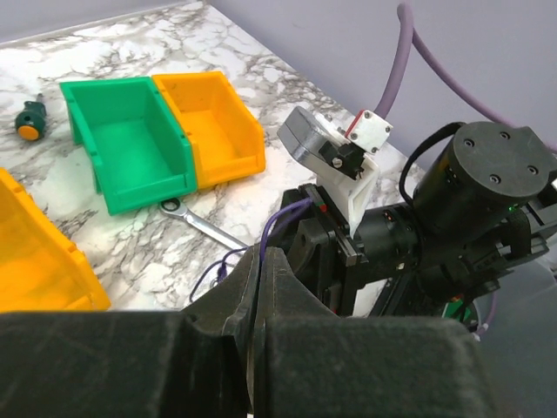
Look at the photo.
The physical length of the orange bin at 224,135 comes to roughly 18.4 centimeters.
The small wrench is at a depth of 48.3 centimeters.
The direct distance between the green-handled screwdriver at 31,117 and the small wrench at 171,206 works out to 21.5 centimeters.
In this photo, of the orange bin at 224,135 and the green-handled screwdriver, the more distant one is the orange bin.
